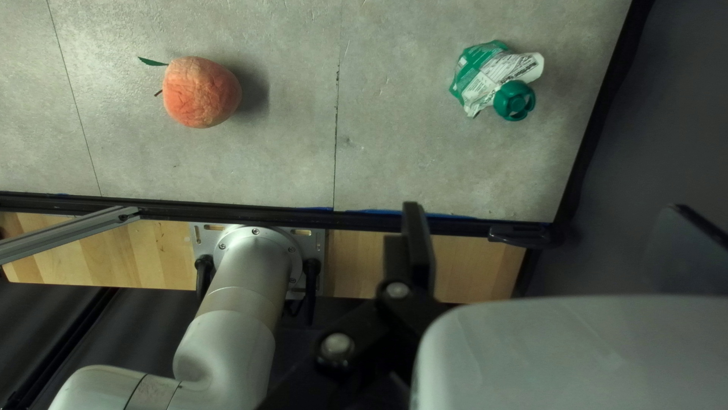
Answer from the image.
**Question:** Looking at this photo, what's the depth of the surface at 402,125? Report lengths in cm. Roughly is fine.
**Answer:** About 49 cm.

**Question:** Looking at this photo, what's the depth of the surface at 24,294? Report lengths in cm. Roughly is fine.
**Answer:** About 102 cm.

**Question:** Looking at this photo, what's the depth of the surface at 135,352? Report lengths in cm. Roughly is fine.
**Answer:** About 87 cm.

